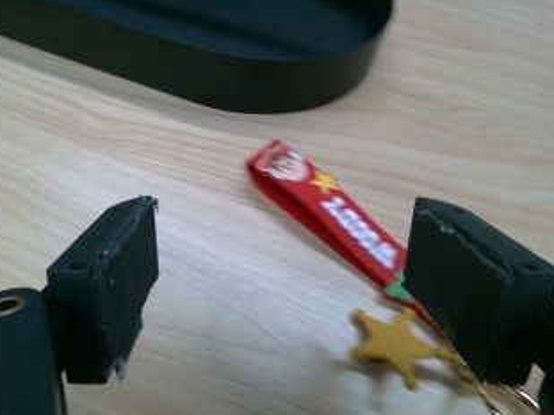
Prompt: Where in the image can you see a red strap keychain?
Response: [328, 212]

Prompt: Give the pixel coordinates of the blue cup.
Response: Not in this picture.

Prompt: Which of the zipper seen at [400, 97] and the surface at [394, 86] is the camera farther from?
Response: Not visible.

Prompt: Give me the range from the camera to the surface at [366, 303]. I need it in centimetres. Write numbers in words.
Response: Fourteen centimetres.

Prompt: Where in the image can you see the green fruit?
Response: Not in the image.

